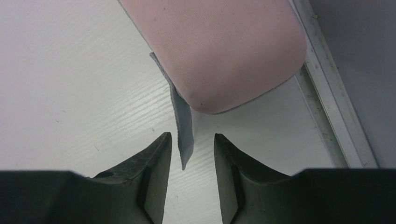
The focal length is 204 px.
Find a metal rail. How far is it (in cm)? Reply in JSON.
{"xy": [327, 84], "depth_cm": 14.6}
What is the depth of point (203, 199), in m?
0.185
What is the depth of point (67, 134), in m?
0.190
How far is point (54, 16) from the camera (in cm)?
16.0
